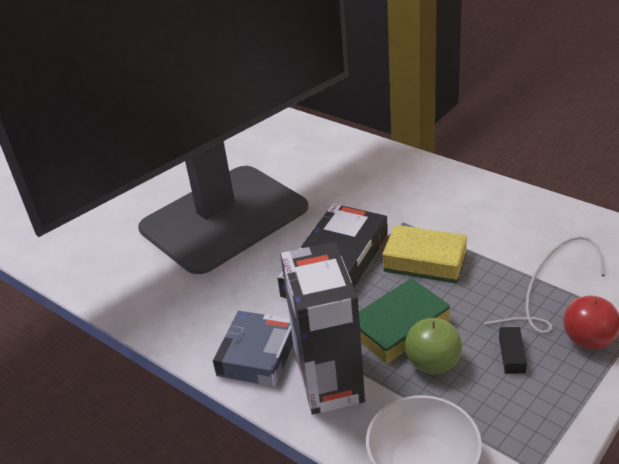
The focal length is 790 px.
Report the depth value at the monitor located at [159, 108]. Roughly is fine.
roughly 102 centimeters
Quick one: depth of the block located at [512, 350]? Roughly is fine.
roughly 91 centimeters
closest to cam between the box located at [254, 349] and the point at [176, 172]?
the box located at [254, 349]
